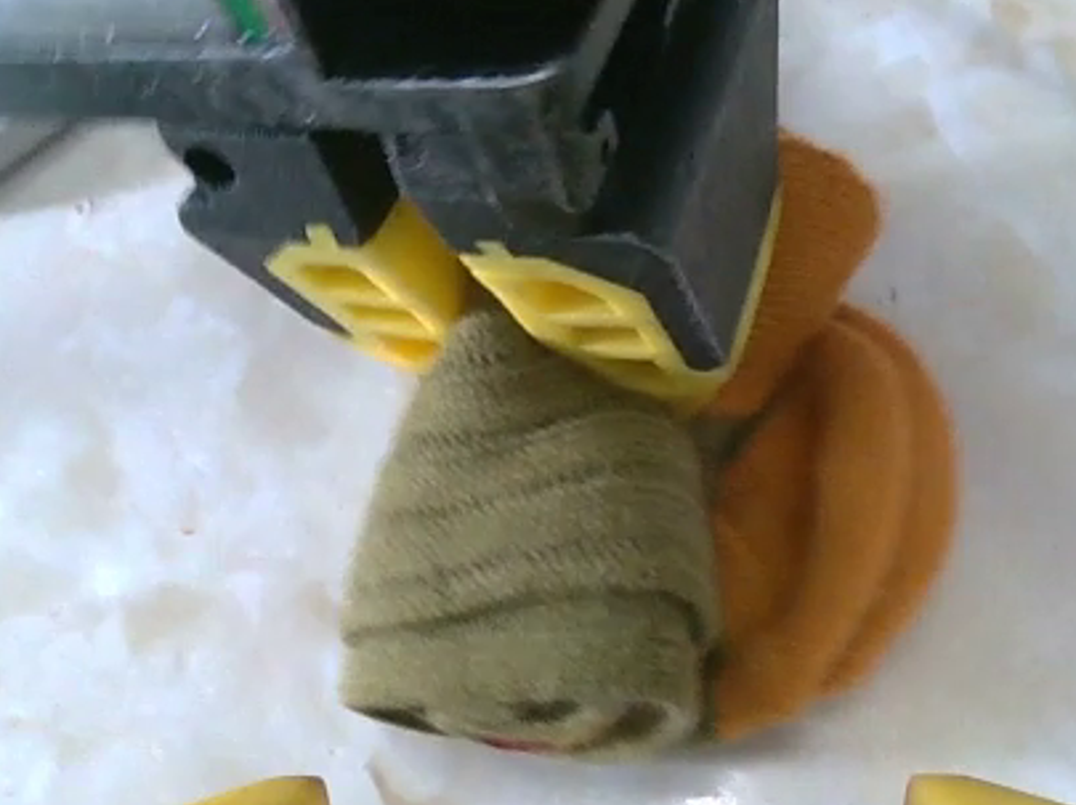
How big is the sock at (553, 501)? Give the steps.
Physical size ≈ 5.1 cm
Edges: (506, 744), (579, 368)
Size in the image = √((579 − 506)² + (744 − 368)²) = 383 px
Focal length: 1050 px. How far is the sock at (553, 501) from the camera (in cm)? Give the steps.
Depth = focal length × physical size / size in the image = 1050 × 5.1 / 383 = 14.0 cm
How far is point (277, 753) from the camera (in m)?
0.171
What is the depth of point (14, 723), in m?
0.178
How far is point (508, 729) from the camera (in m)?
0.139
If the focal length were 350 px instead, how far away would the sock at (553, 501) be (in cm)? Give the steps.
Depth = focal length × physical size / size in the image = 350 × 5.1 / 383 = 4.7 cm
